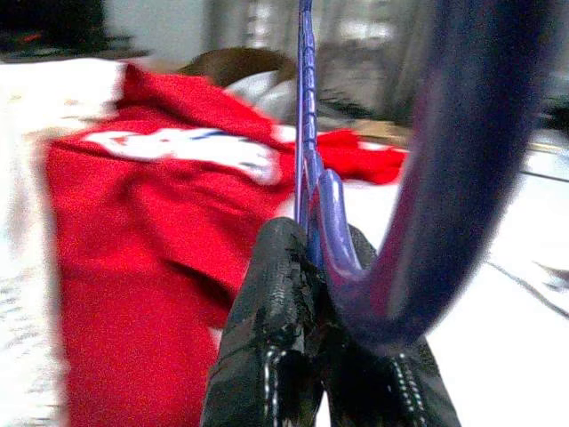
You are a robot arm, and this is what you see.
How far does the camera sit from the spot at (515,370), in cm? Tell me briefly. Maybe 30.4 centimetres.
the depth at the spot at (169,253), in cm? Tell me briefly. 27.6 centimetres from the camera.
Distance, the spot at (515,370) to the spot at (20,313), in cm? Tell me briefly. 37.2 centimetres
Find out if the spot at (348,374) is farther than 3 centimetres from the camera Yep.
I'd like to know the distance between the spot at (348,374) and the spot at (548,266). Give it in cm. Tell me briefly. My estimate is 48.7 centimetres.
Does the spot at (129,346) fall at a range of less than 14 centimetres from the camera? Nope.
